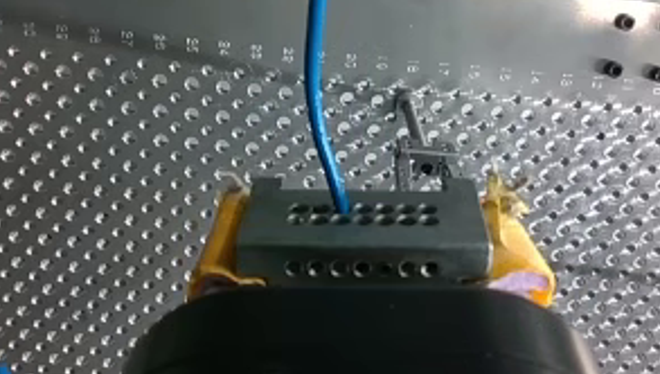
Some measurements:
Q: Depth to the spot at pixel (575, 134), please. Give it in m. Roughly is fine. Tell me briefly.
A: Measured from the camera, the spot at pixel (575, 134) is 0.44 m away.
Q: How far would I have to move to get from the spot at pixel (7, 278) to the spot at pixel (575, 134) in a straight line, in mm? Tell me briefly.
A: distance from the spot at pixel (7, 278) to the spot at pixel (575, 134) is roughly 409 mm
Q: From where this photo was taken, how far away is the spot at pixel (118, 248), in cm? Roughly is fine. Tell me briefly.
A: Looking through the camera, the spot at pixel (118, 248) is about 48 cm away.
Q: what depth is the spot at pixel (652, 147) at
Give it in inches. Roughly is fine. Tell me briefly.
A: The spot at pixel (652, 147) has a depth from the camera of 17 in.
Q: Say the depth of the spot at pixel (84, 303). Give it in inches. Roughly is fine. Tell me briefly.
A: From the viewpoint of this photo, the spot at pixel (84, 303) is 20 in away.
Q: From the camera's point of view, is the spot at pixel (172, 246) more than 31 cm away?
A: Yes.
